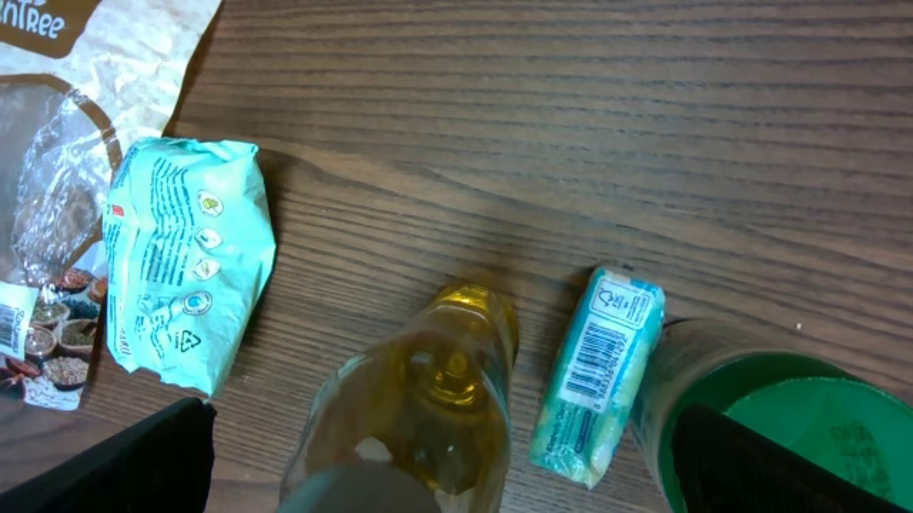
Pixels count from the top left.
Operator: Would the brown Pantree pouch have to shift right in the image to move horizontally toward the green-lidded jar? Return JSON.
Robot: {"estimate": "yes"}
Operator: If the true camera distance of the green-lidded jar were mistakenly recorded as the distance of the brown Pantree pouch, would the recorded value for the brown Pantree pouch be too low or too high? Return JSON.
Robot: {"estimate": "too low"}
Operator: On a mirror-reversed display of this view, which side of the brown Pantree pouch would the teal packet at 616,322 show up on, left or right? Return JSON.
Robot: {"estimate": "left"}
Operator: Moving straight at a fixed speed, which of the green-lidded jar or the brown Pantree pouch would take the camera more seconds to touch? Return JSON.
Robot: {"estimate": "the brown Pantree pouch"}
